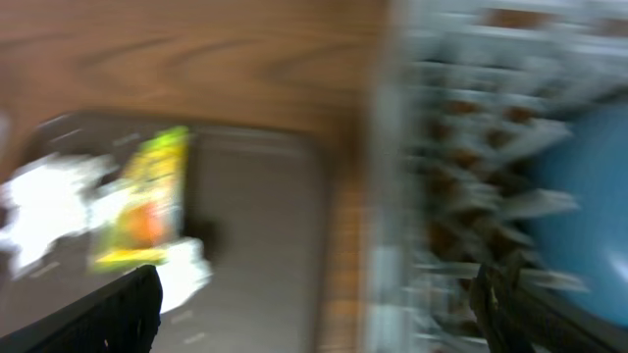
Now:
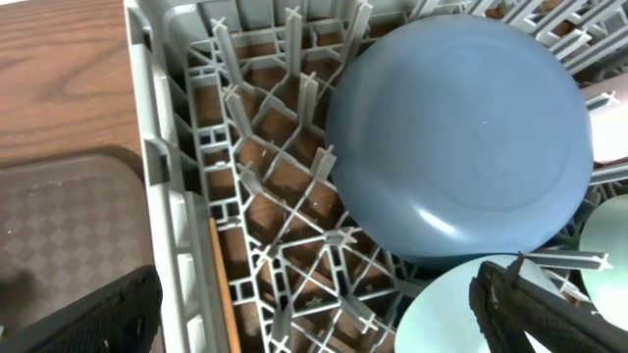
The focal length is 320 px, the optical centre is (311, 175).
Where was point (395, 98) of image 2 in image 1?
out of view
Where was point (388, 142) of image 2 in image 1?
out of view
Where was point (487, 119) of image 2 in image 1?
out of view
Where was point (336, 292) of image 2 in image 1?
hidden
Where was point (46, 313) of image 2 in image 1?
[225, 260]
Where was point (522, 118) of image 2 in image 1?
out of view
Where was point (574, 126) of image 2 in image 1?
out of view
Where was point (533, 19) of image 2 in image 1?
out of view
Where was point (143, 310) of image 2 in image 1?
on the gripper
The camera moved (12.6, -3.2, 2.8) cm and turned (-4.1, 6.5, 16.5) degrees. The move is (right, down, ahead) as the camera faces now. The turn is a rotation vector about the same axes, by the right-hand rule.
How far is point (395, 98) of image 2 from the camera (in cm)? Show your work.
Match in image 1: out of view, so can't triangulate
Depth by eye ~ 20.8 cm
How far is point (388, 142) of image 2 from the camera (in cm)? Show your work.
Match in image 1: out of view, so can't triangulate
Depth by eye ~ 20.4 cm
